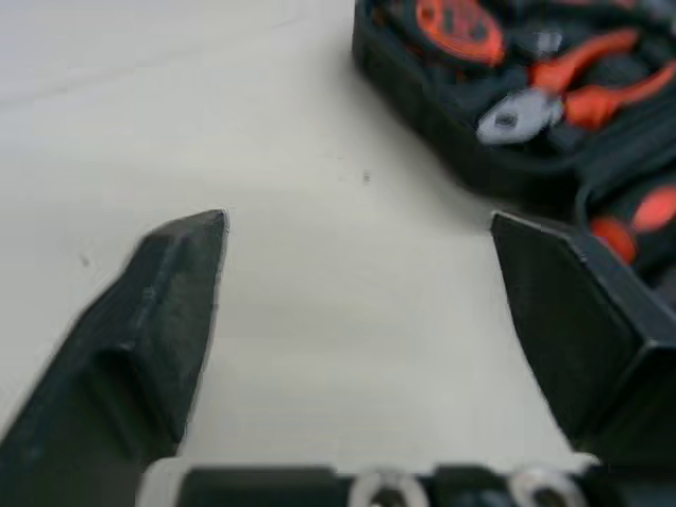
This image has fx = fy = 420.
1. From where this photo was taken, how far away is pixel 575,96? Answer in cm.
About 20.1 cm.
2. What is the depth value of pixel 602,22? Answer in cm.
About 24.2 cm.
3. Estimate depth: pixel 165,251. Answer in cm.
About 6.7 cm.
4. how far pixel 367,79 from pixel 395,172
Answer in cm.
About 8.1 cm.
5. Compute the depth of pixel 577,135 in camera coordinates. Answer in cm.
About 18.8 cm.
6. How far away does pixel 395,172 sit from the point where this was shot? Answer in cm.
About 20.3 cm.
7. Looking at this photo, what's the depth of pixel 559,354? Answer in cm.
About 7.0 cm.
